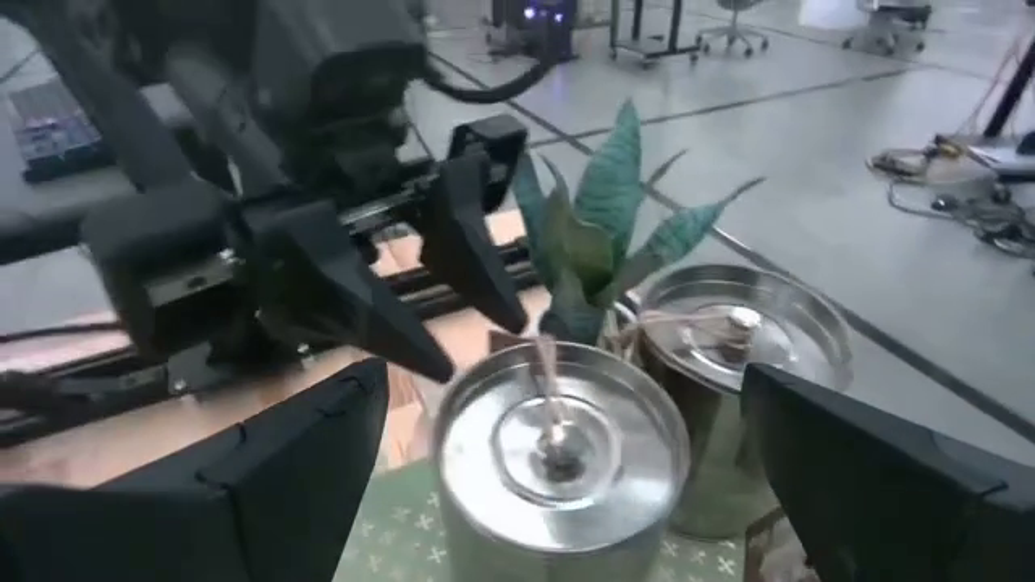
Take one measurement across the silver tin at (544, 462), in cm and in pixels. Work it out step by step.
True size ≈ 7.6 cm
Edges: (434, 462), (689, 462)
Apparent size = 689 - 434 = 255 px
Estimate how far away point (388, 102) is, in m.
0.222
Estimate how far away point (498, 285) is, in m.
0.219
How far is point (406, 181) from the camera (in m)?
0.243
